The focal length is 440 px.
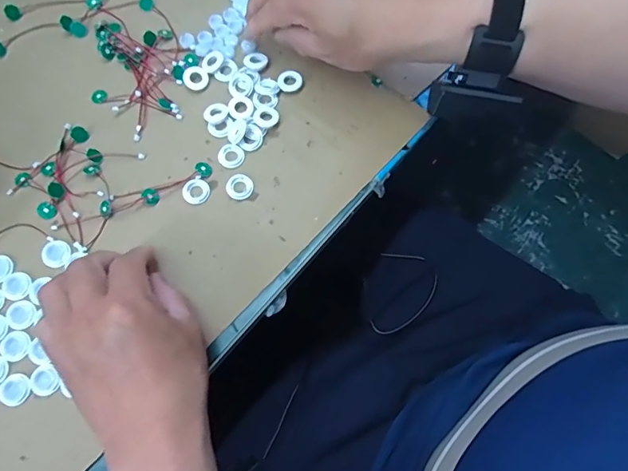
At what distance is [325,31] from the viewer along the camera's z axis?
13.80 inches

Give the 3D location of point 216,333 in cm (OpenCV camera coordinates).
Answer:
(-7.7, 7.7, 34.1)

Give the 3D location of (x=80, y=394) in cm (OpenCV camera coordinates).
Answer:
(-15.1, 10.3, 27.7)

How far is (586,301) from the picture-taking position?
20.28 inches

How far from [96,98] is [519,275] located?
495mm

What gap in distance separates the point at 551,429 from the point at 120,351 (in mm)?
311

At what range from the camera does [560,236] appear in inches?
45.17

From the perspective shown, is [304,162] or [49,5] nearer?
[304,162]

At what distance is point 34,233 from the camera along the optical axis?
0.366 metres

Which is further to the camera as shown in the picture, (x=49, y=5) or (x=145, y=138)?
(x=49, y=5)

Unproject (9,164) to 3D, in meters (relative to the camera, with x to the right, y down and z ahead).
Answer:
(-0.275, -0.064, 0.386)

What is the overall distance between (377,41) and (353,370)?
1.064ft

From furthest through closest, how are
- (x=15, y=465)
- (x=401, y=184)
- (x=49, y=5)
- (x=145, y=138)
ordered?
(x=401, y=184)
(x=49, y=5)
(x=145, y=138)
(x=15, y=465)

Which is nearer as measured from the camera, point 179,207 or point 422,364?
point 179,207

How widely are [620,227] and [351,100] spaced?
1060 mm

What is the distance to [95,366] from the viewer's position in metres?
0.268

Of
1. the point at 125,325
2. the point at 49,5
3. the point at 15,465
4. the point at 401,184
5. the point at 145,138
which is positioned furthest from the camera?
the point at 401,184

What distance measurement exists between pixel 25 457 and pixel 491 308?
0.450 meters

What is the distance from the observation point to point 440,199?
1.152 m

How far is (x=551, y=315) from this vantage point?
19.07 inches

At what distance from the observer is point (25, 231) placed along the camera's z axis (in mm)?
365

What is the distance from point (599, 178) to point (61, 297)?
1.303 m

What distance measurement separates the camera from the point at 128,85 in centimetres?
41.3
